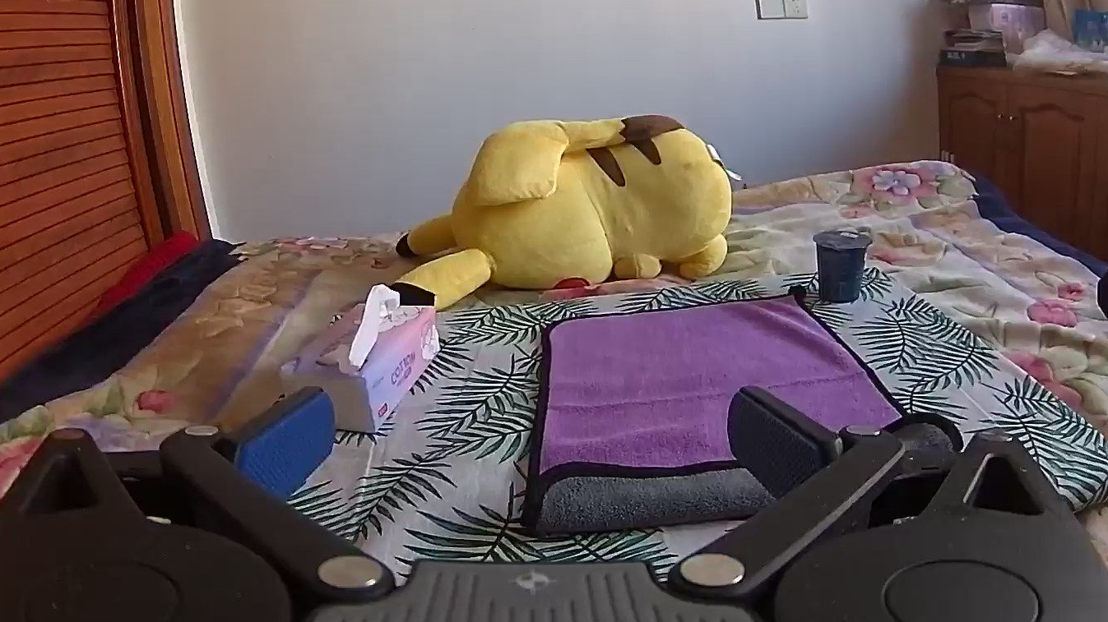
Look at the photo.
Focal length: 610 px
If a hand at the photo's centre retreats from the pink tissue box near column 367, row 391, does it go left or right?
Right.
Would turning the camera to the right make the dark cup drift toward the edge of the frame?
No.
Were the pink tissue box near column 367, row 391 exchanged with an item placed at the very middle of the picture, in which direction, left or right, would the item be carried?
Left.
